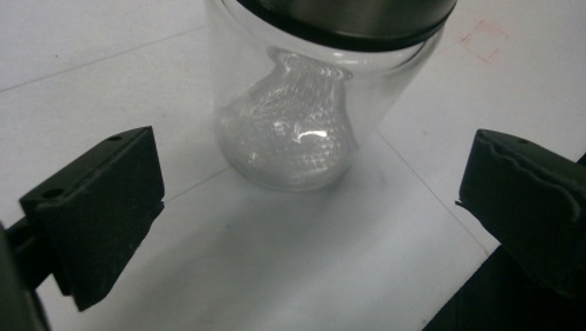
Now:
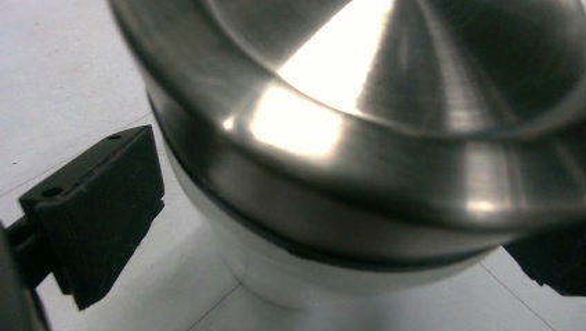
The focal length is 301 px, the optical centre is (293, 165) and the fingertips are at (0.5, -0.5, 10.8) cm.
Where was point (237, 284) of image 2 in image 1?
[228, 166]
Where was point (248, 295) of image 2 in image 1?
[235, 177]
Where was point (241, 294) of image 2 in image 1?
[230, 176]
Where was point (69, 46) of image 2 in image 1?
out of view
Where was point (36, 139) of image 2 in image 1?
[75, 41]
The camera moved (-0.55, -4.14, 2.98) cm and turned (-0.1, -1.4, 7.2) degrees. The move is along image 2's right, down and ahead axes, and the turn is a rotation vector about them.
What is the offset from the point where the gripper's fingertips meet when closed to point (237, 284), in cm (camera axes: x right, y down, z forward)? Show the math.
Same point in image 1: (228, 166)
Lens distortion: small
Corrected for the turn = (228, 166) rotated by (0.1, 1.4, -7.2) degrees = (236, 173)
Shift in y = 173 - 284 = -111 px
Pixels from centre = 173 - 165 = 8 px
Depth = (focal length · move down - pixels from centre · move ahead) / shift = (301 · (-4.14) - 8 · 2.98) / (-111) = (-1246.14 - 23.84) / (-111) = -1269.98 / (-111) = 11.4 cm
Right of the camera = (x - centre x) · depth / focal length = (237 - 293) · 11.4 / 301 = -2.1 cm
Down from the camera = (y - centre y) · depth / focal length = (284 - 165) · 11.4 / 301 = 4.5 cm
Offset = (right, down, depth) - fingertips = (-2.1, 4.5, 11.4) - (0.5, -0.5, 10.8) = (-2.6, 5.0, 0.6) cm
Would closing now pinch that exact spot? no
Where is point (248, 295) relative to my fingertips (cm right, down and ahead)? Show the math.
Same point in image 1: (235, 177)
Lens distortion: small
Corrected for the turn = (235, 177) rotated by (0.1, 1.4, -7.2) degrees = (244, 183)
Shift in y = 183 - 295 = -112 px
Pixels from centre = 183 - 165 = 18 px
Depth = (focal length · move down - pixels from centre · move ahead) / shift = (301 · (-4.14) - 18 · 2.98) / (-112) = (-1246.14 - 53.64) / (-112) = -1299.78 / (-112) = 11.6 cm
Right of the camera = (x - centre x) · depth / focal length = (248 - 293) · 11.6 / 301 = -1.7 cm
Down from the camera = (y - centre y) · depth / focal length = (295 - 165) · 11.6 / 301 = 5.0 cm
Offset = (right, down, depth) - fingertips = (-1.7, 5.0, 11.6) - (0.5, -0.5, 10.8) = (-2.2, 5.5, 0.8) cm
Would closing now pinch that exact spot? no
